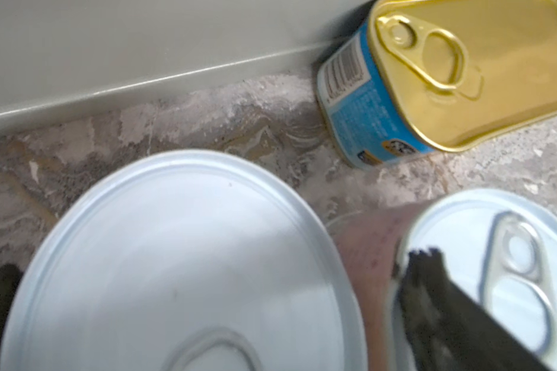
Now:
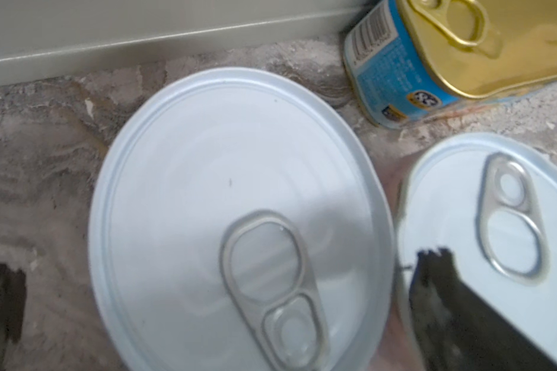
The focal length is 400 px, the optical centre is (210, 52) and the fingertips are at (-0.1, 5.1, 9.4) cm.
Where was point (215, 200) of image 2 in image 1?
[156, 315]
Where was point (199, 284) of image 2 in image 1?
out of view
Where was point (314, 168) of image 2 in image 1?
[276, 268]
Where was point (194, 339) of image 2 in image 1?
out of view
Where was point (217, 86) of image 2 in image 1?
[166, 171]
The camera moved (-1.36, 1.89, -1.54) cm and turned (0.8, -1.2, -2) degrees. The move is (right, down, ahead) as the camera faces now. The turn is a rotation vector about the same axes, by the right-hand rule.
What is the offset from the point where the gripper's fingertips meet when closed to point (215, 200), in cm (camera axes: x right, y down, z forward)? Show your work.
Same point in image 1: (156, 315)
Lens distortion: small
With the camera's turn undone = (156, 315) rotated by (-0.8, 1.2, 2) degrees = (155, 320)
Disparity in y = 320 - 200 = 120 px
Pixels from centre = 320 - 52 = 268 px
Depth = (focal length * move down - pixels from centre * move ahead) / disparity = (400 * 1.89 - 268 * (-1.54)) / 120 = (756 - (-412.72)) / 120 = 1168.72 / 120 = 9.7 cm
Right of the camera ~ 0.1 cm
Down from the camera ~ 3.4 cm
From the fingertips = (right, down, depth) - fingertips = (0.1, 3.4, 9.7) - (-0.1, 5.1, 9.4) = (0.2, -1.7, 0.3) cm
Would the fingertips close on that exact spot? maybe
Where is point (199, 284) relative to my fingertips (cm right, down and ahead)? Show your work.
Same point in image 1: out of view, so can't triangulate
Depth by eye ~ 9.1 cm
Right of the camera ~ -0.3 cm
Down from the camera ~ 4.9 cm
From the fingertips = (right, down, depth) - fingertips = (-0.3, 4.9, 9.1) - (-0.1, 5.1, 9.4) = (-0.2, -0.2, -0.3) cm
Would the fingertips close on that exact spot? yes
